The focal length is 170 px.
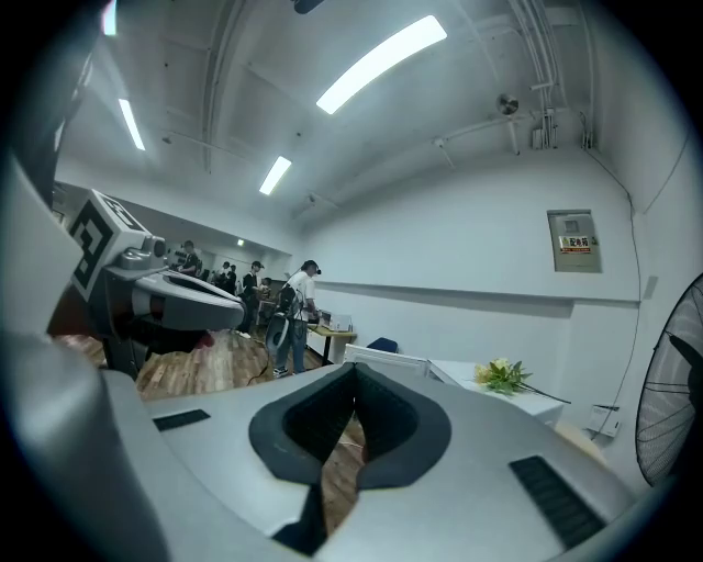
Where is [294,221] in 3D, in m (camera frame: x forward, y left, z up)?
(4.225, 1.613, 1.683)

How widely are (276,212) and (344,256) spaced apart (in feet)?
8.24

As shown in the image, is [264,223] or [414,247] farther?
[264,223]

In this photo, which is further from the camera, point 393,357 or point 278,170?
point 278,170

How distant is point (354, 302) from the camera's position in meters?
2.57

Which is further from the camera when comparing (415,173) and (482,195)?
(415,173)

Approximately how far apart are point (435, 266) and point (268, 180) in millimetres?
2797

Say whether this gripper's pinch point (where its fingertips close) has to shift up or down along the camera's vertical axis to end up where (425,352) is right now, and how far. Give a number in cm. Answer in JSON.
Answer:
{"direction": "down", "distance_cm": 69.2}

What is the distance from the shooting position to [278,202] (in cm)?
376.5

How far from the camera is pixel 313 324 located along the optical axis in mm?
2448

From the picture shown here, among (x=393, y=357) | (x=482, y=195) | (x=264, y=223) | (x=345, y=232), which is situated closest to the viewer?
(x=393, y=357)

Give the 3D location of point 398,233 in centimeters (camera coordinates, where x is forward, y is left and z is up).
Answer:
(205.7, -56.7, 64.2)

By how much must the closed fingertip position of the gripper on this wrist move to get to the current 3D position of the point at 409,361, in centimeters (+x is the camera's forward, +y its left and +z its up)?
(52.1, -23.3, -27.1)

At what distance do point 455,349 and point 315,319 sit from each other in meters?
1.89

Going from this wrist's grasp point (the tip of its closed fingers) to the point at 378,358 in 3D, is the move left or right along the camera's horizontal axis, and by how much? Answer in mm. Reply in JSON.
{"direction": "right", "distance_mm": 107}

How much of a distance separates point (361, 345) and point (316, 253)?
7.301ft

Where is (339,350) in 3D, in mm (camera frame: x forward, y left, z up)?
(2592, 233, -1108)

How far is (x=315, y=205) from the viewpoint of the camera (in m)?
3.48

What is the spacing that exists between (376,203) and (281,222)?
8.917 feet

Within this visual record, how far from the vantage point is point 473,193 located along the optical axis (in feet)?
4.57

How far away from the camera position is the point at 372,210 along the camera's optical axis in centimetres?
251.3

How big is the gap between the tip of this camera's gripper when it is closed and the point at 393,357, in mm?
613

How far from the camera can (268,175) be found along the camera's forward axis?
2176 millimetres

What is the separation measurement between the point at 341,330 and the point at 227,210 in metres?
3.67

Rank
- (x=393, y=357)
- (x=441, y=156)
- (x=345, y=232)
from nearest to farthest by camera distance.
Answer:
(x=393, y=357) < (x=441, y=156) < (x=345, y=232)

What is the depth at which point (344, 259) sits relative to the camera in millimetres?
2782

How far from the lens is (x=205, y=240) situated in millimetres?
3113
